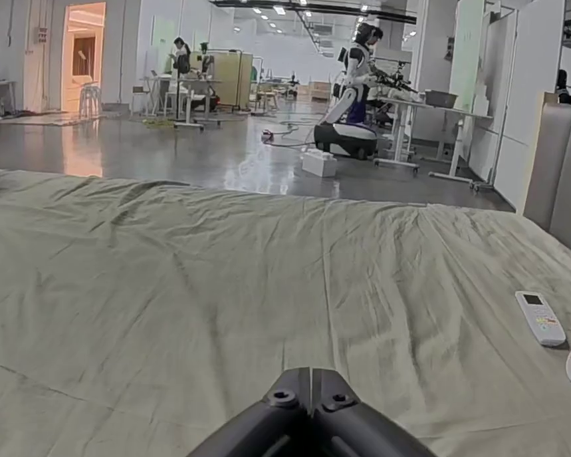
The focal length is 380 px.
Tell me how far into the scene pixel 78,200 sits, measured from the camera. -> 0.86 m
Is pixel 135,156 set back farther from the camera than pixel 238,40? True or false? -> false
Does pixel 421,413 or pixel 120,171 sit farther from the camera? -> pixel 120,171
